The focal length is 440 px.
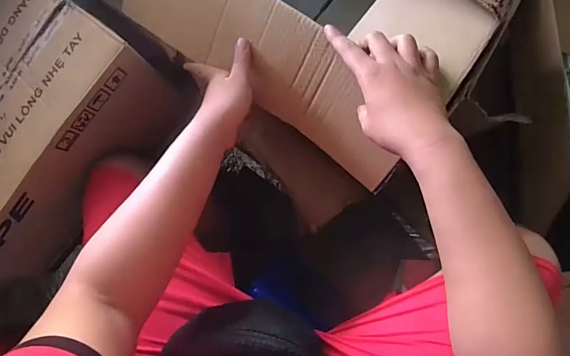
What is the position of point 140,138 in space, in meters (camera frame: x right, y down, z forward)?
(-0.222, -0.062, 0.655)

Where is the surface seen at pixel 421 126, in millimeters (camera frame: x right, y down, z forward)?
(126, -46, 391)

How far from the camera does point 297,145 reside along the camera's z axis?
0.70 meters

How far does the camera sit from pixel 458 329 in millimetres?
360

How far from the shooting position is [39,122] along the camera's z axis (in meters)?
0.55

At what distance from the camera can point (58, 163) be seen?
0.57 meters

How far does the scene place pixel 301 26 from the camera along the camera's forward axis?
1.621 feet

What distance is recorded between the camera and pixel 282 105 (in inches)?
22.51

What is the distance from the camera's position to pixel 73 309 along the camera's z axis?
0.34 metres

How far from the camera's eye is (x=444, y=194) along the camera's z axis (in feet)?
1.23

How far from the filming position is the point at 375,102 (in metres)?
0.43

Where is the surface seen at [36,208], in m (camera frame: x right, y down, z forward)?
(-0.369, 0.046, 0.583)
